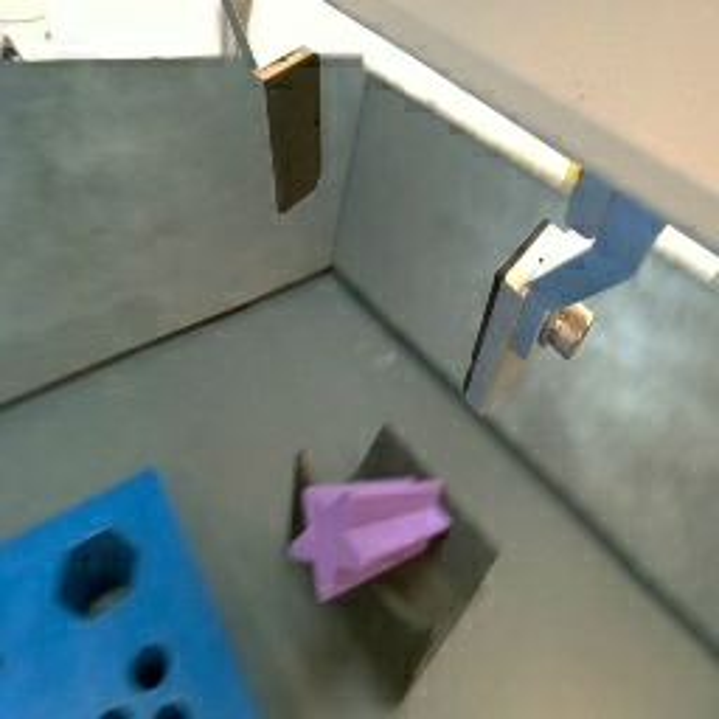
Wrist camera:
> Report the depth difference of the point at (394,327) with respect to the point at (428,549). [cm] Reply in plain English.
With the point at (428,549) set to zero depth, the point at (394,327) sits at 16.9 cm.
> Is the point at (540,363) set back farther from the camera than the point at (287,231)?
no
> is the point at (377,683) nearer to camera compared to the point at (591,32)
no
> distance from camera to the point at (641,419) (cm)? Reply in plain English.
The distance from the camera to the point at (641,419) comes out to 40.1 cm.
